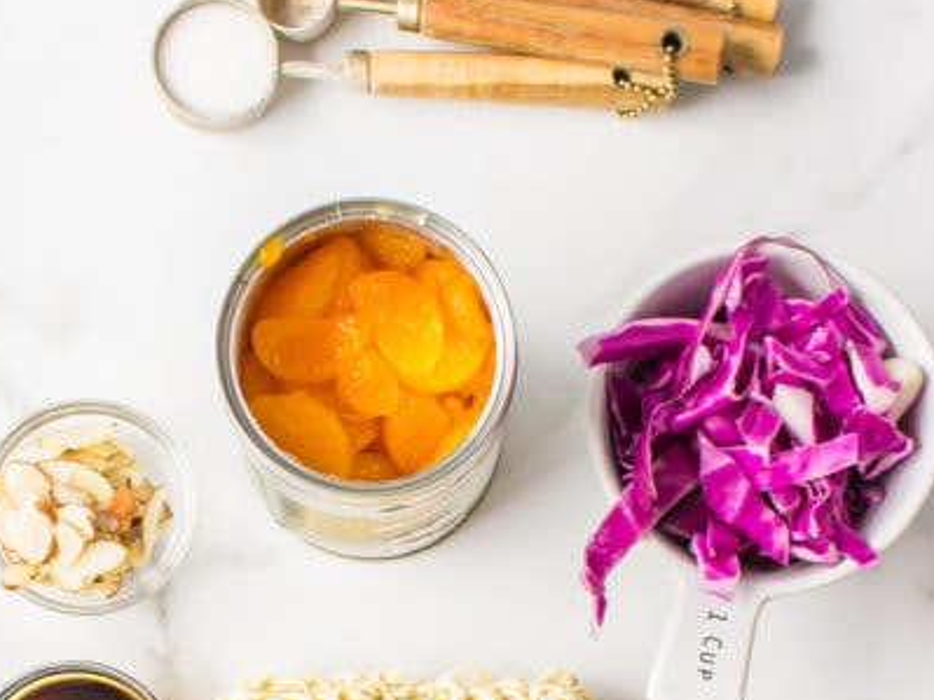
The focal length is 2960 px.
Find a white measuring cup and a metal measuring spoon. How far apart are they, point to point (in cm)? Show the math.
White measuring cup: pixel (729, 621), depth ≈ 72.2 cm
Metal measuring spoon: pixel (251, 69), depth ≈ 78.6 cm
Difference across the image ≈ 18.9 cm
Depth difference = 78.6 - 72.2 = 6.4 cm
Distance = √(difference across the image² + depth difference²) = √(18.9² + 6.4²) = 20.0 cm
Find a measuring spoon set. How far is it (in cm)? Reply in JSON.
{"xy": [476, 10], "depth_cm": 77.4}
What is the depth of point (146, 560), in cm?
78.2
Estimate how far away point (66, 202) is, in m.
0.797
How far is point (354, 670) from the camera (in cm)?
79.0
